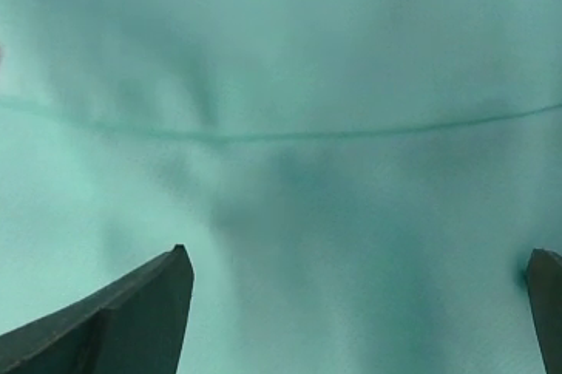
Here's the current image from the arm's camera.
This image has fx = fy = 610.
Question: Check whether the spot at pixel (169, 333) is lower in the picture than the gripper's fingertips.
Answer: yes

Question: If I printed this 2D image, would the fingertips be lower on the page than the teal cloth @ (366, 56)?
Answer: yes

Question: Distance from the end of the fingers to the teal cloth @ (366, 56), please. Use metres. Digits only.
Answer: 0.055

